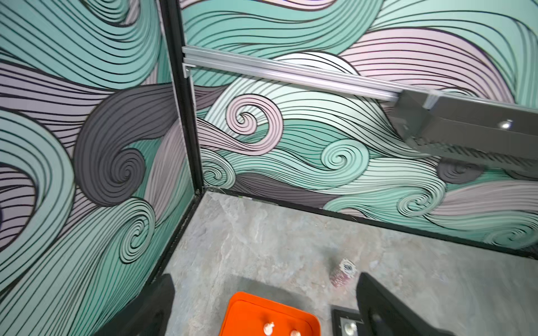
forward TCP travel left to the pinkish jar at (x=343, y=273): 9.0 in
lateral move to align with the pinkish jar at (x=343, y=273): 7.3 in to the right
